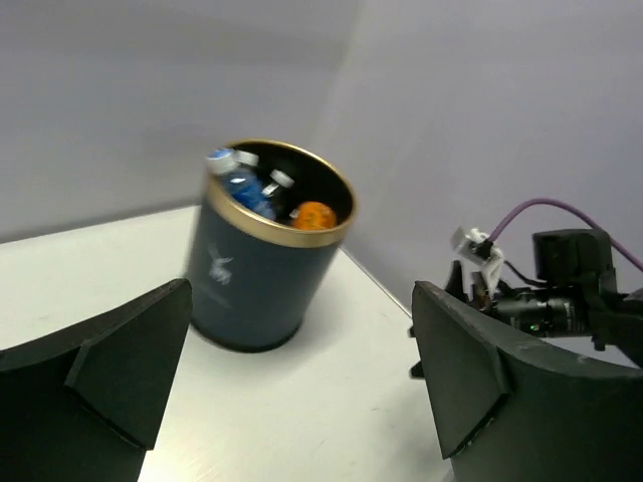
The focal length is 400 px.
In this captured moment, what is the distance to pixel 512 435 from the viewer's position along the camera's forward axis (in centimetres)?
7.3

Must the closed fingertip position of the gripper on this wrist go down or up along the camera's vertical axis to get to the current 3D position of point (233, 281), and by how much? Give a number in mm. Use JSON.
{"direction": "down", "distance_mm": 34}

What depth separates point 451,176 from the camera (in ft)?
2.515

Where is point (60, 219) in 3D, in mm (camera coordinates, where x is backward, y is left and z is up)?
(-682, 442, 44)

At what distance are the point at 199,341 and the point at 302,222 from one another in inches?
9.87

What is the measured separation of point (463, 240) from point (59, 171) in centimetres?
61.4

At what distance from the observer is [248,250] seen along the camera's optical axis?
1.646 feet

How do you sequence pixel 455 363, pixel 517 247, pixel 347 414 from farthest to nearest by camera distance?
1. pixel 517 247
2. pixel 347 414
3. pixel 455 363

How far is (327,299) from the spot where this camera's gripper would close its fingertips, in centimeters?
64.6

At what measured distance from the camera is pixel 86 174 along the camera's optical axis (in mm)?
660

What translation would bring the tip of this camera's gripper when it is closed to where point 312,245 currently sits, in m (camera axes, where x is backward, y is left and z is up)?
(-0.359, -0.004, 0.016)

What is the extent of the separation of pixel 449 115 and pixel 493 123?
3.32 inches

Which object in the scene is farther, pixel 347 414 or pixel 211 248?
pixel 347 414

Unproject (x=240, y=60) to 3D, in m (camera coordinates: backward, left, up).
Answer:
(-0.715, 0.134, 0.336)

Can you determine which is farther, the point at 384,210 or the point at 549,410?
the point at 384,210

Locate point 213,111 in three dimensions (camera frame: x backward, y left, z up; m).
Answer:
(-0.752, 0.192, 0.254)

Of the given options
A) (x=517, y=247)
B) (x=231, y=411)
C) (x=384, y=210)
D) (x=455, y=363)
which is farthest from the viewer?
(x=384, y=210)

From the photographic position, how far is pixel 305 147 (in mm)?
1008

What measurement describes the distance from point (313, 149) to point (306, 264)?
0.527 m

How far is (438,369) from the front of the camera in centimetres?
11.7

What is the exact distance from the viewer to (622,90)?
556mm

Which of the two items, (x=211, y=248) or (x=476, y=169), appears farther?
(x=476, y=169)

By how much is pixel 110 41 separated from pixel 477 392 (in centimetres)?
65.0

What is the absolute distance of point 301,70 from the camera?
2.729ft

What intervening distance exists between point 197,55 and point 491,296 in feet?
1.916

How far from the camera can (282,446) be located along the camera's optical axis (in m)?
0.550

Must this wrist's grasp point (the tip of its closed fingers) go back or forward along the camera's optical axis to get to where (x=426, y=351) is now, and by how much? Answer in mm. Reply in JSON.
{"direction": "back", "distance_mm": 21}
